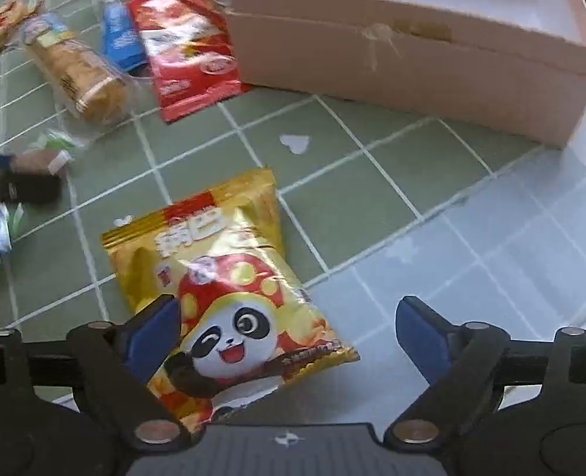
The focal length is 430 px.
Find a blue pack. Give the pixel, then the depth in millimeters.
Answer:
[120, 35], 281 millimeters

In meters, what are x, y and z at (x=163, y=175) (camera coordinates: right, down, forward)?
(-0.069, -0.033, 0.227)

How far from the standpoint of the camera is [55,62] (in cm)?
24.9

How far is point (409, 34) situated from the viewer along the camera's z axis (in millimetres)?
190

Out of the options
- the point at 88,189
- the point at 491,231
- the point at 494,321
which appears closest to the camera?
the point at 494,321

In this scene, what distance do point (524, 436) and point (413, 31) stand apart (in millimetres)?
188

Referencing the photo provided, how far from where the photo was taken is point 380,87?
0.225 metres

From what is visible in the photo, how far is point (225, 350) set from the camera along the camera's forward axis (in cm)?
12.9

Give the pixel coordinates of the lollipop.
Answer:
(60,161)

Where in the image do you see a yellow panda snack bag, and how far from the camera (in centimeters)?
(222, 283), 13.7 centimeters

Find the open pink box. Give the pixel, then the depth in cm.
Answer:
[410, 37], 19.0 cm

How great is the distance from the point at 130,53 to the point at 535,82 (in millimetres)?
256

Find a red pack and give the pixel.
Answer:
(184,50)

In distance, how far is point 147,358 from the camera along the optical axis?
0.103 m

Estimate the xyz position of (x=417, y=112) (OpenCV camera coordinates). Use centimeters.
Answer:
(7.0, -6.9, 23.2)

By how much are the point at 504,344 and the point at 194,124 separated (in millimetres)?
209

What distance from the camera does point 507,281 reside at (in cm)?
18.2

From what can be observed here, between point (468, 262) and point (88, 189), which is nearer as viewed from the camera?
point (468, 262)

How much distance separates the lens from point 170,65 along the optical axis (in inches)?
10.05

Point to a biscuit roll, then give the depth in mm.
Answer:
[76,70], 237 mm

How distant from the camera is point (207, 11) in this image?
0.271 metres

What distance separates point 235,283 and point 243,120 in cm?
13.2

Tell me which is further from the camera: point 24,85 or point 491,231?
point 24,85
